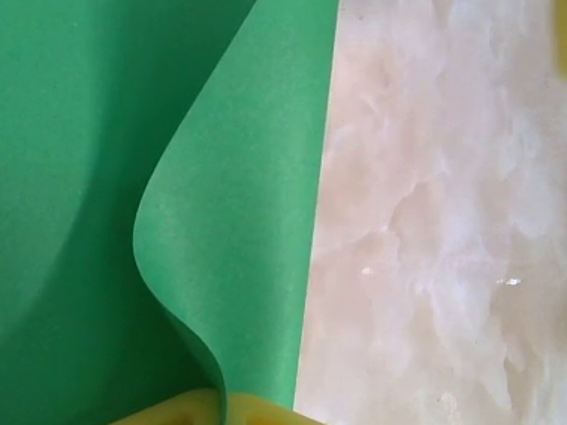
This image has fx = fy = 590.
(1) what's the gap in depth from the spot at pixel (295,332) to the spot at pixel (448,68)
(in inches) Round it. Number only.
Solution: 2
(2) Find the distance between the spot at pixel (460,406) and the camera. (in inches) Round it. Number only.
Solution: 6
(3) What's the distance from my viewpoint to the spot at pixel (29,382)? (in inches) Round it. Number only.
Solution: 3
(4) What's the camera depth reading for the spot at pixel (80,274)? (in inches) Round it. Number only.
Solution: 3
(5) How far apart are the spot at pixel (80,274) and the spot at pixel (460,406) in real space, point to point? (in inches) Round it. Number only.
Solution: 4
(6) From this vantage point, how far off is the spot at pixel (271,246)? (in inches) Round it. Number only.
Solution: 4
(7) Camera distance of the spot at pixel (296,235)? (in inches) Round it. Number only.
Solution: 4
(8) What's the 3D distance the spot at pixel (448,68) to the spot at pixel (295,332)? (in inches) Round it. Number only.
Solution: 3
